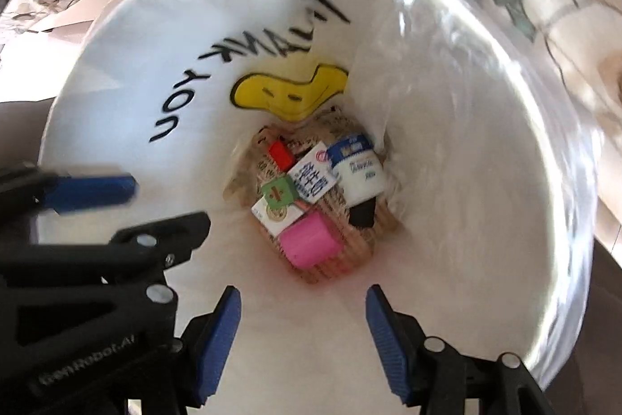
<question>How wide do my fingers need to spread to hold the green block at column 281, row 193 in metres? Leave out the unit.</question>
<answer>0.039</answer>
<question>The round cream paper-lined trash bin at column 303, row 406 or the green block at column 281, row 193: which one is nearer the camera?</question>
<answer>round cream paper-lined trash bin</answer>
